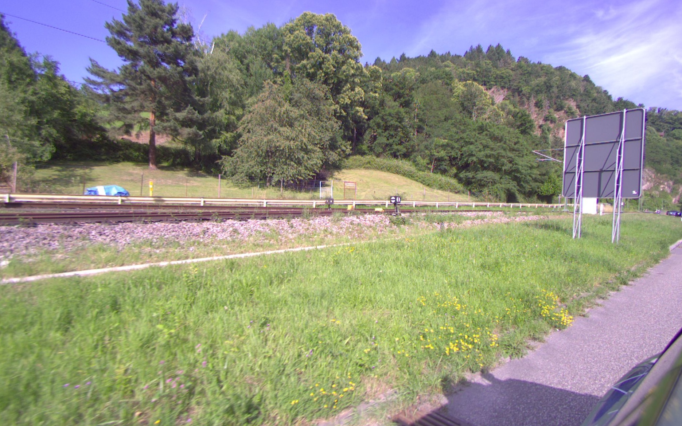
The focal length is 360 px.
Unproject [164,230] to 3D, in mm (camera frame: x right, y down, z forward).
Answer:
(-3876, 359, 7864)

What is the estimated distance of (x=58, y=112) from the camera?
33941 mm

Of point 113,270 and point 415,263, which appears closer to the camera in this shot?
point 113,270

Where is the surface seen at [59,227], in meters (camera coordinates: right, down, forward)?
(-5.44, 0.27, 6.87)

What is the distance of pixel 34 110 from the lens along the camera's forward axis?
30.8m

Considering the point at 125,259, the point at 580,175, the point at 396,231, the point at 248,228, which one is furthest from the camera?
the point at 580,175

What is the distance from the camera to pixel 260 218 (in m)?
10.6

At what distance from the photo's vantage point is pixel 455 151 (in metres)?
65.6

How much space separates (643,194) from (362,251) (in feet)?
36.4

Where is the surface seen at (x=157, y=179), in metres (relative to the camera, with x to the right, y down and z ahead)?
(-17.67, -3.12, 34.43)

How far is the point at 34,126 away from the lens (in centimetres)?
2942

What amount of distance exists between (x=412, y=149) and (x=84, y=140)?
5297 centimetres

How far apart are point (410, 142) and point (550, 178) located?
2909 centimetres

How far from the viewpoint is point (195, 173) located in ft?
132

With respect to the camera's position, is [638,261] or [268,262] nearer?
[268,262]

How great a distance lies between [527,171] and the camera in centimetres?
5706

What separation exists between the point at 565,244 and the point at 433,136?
59.6 m

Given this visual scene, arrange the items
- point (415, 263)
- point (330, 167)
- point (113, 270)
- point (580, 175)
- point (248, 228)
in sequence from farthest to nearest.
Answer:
point (330, 167), point (580, 175), point (248, 228), point (415, 263), point (113, 270)

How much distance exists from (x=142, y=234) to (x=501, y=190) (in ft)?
190

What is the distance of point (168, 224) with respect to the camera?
838cm

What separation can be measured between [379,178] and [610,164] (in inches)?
1777

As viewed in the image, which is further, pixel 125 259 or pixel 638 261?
pixel 638 261

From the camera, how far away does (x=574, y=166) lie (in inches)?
570
